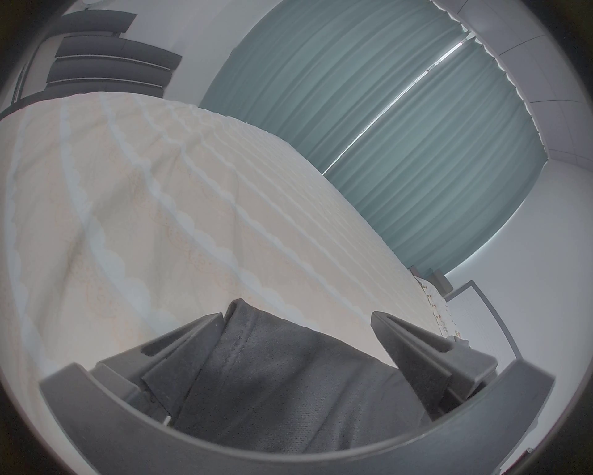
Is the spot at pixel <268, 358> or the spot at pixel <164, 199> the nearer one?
The spot at pixel <268, 358>
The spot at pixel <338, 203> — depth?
74.5 centimeters
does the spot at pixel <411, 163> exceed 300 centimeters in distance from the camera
No
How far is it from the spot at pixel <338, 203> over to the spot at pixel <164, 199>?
71.1 centimeters
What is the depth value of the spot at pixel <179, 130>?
21.6 centimeters
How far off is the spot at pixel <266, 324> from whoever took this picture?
11.3 centimeters
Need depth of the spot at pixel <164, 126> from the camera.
19.2 centimeters
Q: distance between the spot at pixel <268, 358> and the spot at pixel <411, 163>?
158.3 centimeters
